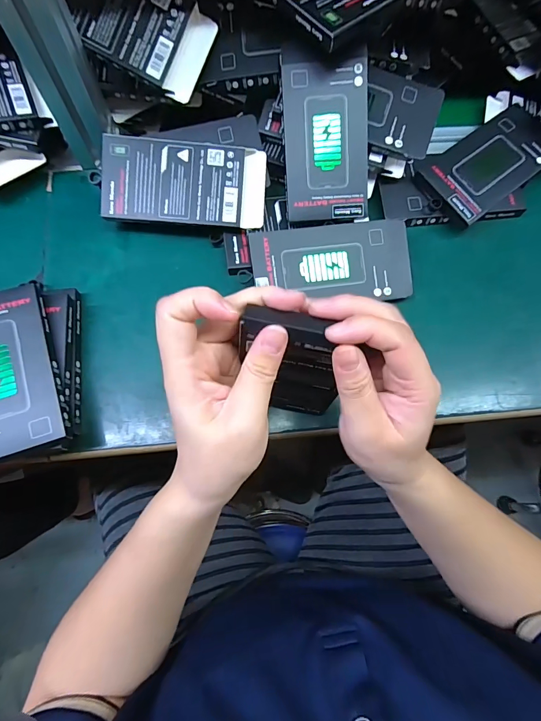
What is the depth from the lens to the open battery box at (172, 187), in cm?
34.7
